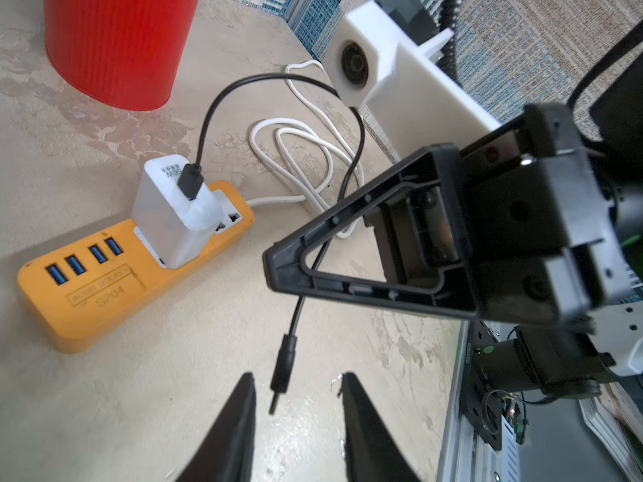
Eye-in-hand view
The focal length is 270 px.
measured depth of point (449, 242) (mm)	107
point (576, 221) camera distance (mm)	91
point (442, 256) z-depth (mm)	110
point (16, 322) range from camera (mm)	139
